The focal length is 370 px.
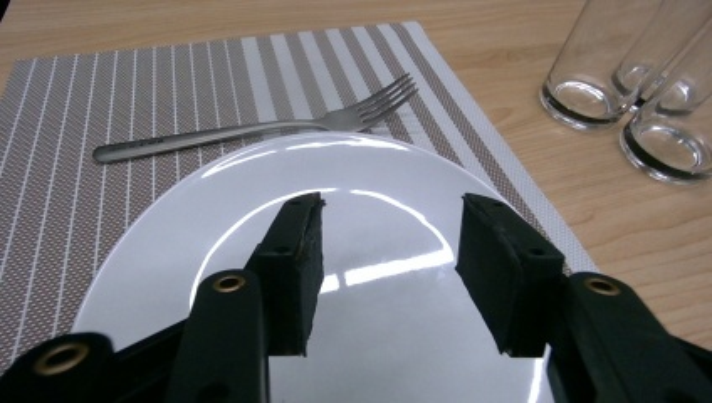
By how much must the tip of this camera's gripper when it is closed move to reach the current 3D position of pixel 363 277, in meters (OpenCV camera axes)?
(-0.007, 0.028, 0.058)

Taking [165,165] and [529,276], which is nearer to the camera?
[529,276]

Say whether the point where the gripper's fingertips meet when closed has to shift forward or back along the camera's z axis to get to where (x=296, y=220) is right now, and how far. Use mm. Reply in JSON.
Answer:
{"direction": "back", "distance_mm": 25}

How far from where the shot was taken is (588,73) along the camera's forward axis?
22.7cm

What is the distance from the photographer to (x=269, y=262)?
0.074m

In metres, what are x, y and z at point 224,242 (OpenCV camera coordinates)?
(-0.064, 0.019, 0.175)

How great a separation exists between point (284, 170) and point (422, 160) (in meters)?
0.075

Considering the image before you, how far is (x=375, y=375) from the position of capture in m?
0.147

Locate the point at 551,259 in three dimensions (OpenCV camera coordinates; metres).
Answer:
(0.038, 0.011, 0.072)

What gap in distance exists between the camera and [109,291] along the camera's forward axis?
0.484 ft

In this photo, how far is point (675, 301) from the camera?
7.13 inches

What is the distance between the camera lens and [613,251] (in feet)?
0.643

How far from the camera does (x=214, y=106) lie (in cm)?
23.9

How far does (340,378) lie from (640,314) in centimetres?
11.4

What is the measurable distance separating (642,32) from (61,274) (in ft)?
1.043

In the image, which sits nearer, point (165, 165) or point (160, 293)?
point (160, 293)

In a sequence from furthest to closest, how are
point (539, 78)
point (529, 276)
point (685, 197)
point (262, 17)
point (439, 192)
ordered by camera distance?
point (262, 17) → point (539, 78) → point (685, 197) → point (439, 192) → point (529, 276)

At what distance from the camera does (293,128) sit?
23.1 cm

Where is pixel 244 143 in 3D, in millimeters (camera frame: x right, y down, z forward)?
(-69, -36, 222)

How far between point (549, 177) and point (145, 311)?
0.747 ft

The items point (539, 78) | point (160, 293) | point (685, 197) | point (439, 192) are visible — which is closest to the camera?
point (160, 293)

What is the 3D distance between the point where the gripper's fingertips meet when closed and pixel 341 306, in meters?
0.065

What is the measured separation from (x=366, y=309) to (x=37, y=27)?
326mm

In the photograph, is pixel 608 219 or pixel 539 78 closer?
pixel 608 219

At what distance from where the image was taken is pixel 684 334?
17.1 centimetres

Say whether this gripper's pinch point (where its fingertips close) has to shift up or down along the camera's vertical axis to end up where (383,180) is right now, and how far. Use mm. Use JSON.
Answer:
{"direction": "up", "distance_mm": 20}

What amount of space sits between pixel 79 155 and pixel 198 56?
11.0 centimetres
